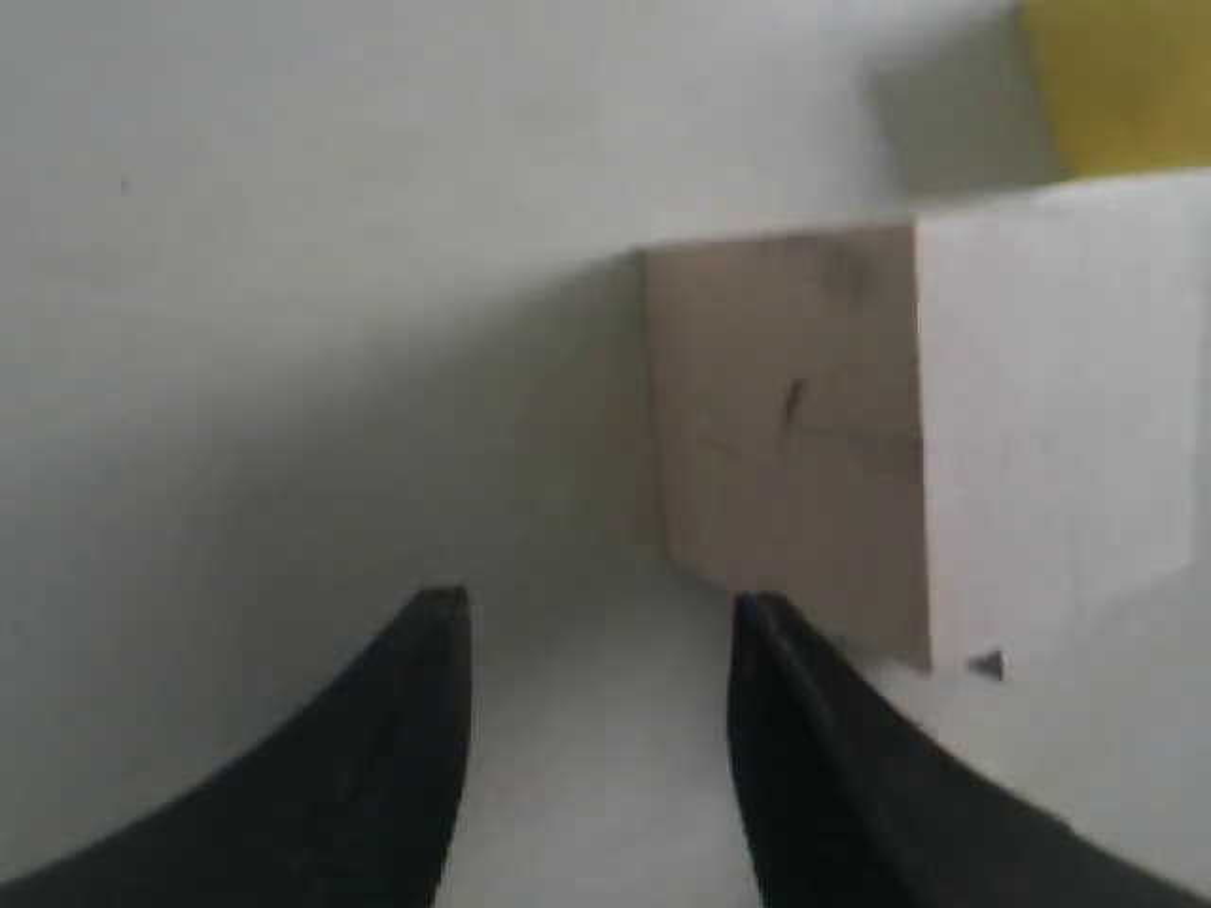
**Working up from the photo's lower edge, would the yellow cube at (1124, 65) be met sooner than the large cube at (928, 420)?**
No

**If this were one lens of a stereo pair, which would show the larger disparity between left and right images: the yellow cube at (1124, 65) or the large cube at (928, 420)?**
The large cube

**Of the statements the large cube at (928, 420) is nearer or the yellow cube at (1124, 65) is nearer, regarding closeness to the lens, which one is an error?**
The yellow cube is nearer

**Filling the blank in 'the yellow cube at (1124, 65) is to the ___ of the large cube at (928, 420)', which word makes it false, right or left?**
Left

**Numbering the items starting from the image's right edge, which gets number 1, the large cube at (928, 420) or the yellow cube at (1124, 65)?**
The yellow cube

